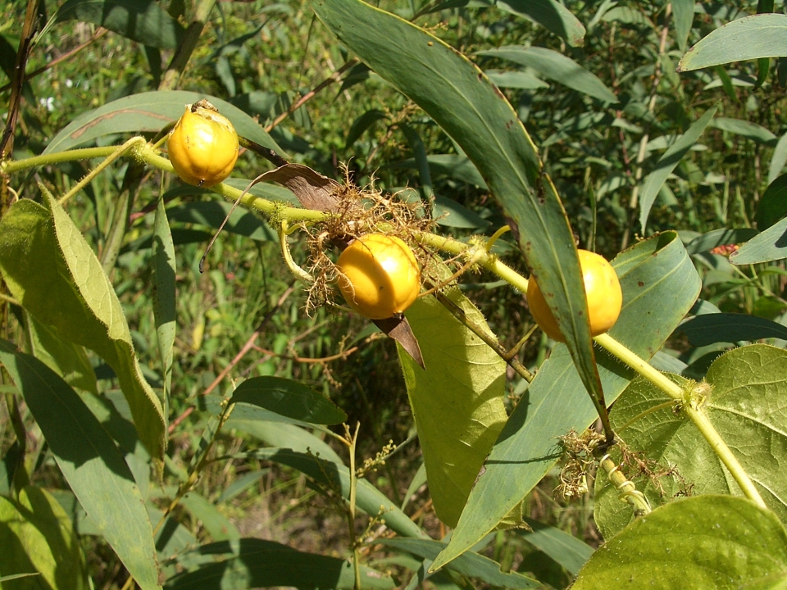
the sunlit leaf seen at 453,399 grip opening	2.9 centimetres
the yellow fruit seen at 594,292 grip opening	2.3 centimetres
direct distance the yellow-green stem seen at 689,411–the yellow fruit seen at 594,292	5.0 centimetres
